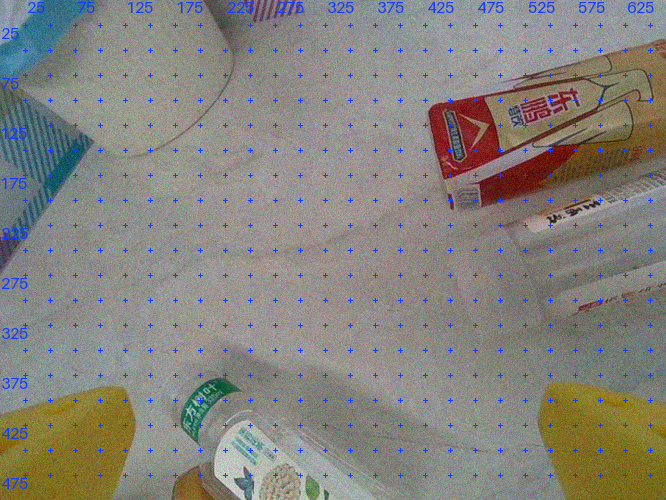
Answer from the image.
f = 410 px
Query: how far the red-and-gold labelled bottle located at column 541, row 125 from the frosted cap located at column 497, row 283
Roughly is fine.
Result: 10 centimeters
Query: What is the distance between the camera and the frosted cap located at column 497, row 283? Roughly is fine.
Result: 21 centimeters
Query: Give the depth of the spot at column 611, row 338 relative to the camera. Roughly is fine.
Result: 22 centimeters
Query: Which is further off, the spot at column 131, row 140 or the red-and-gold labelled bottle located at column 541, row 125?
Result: The spot at column 131, row 140
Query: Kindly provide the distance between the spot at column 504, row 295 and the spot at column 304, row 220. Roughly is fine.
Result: 19 centimeters
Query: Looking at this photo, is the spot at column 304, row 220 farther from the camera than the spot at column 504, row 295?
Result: Yes
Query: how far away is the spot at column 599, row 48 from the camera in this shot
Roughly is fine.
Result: 32 centimeters
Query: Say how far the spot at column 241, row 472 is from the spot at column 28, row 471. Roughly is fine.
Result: 16 centimeters
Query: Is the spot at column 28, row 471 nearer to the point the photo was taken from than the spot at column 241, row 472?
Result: Yes
